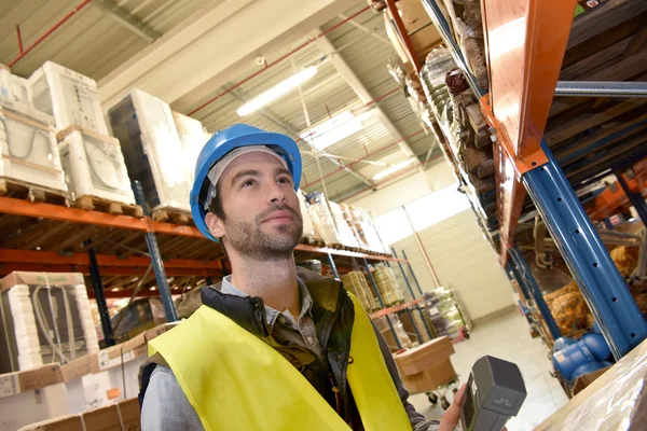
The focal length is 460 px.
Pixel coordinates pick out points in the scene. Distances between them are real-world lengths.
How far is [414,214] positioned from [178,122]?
42.8ft

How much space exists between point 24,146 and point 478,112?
3499 millimetres

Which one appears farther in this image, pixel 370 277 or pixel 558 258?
pixel 370 277

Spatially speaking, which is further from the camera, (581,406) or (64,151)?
(64,151)

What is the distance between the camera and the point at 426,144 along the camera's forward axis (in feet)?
54.8

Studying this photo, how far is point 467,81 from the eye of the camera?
2.58 m

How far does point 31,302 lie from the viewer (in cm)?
378

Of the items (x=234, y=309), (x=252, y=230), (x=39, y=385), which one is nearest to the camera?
(x=234, y=309)

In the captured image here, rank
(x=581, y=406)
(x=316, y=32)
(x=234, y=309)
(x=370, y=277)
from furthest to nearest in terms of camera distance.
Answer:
(x=370, y=277) > (x=316, y=32) > (x=234, y=309) > (x=581, y=406)

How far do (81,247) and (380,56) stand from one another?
7.85m

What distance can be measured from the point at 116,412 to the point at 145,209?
99.5 inches

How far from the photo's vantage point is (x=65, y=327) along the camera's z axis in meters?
3.99

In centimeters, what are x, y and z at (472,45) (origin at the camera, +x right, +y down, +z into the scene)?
(66, -75, 202)

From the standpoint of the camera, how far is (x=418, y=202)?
57.9 feet

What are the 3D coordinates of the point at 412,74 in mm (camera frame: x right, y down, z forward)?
(910, -1439, 4676)

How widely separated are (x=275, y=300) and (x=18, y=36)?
685 centimetres

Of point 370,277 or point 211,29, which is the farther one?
point 370,277

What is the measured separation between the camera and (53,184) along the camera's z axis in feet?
12.9

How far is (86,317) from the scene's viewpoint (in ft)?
13.8

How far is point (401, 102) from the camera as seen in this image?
13.1 meters

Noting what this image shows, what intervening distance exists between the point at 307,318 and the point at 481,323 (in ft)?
51.3

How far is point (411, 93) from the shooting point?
5039mm

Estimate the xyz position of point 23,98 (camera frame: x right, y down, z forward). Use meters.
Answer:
(-3.10, -1.21, 4.73)
